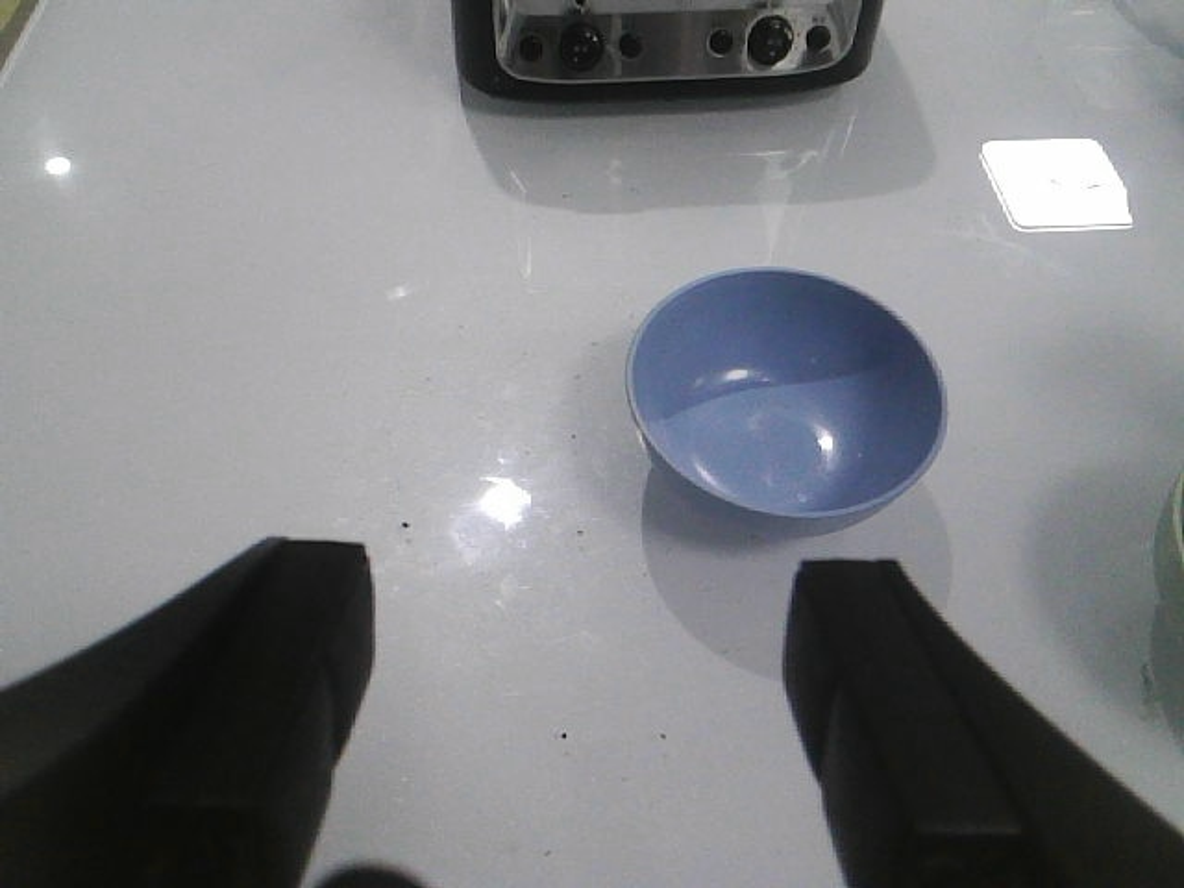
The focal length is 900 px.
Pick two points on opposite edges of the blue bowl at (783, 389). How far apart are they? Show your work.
Actual span ≈ 13.2 cm
Edges: (631, 355), (942, 433)
Apparent span = √((942 - 631)² + (433 - 355)²) = 321 px
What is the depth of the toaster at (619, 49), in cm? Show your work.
Actual span ≈ 25.6 cm
Edges: (457, 49), (870, 49)
Apparent span = 870 - 457 = 413 px
Depth = focal length × actual span / apparent span = 900 × 25.6 / 413 = 55.8 cm
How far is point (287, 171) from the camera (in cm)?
55.4
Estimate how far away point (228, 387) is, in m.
0.454
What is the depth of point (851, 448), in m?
0.421
